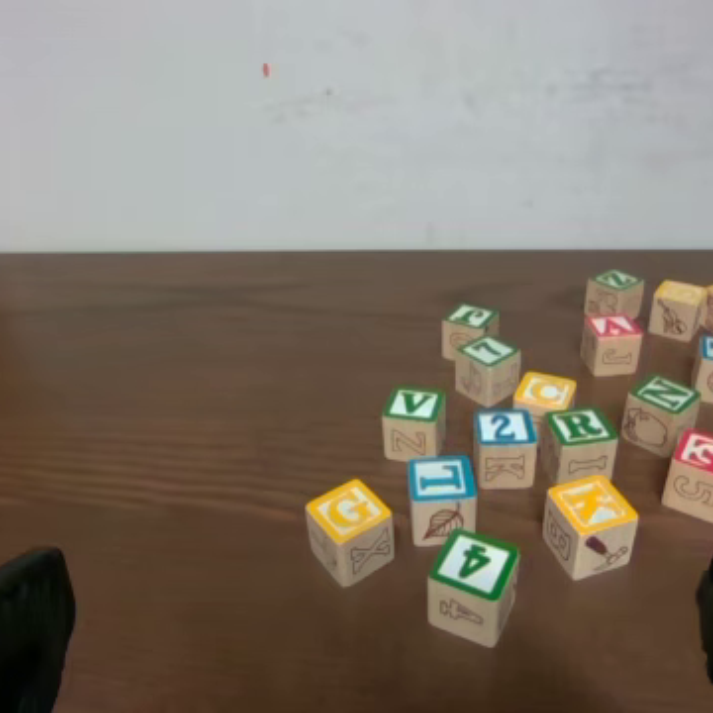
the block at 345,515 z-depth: 28.8 cm.
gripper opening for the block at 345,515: 4.2 cm.
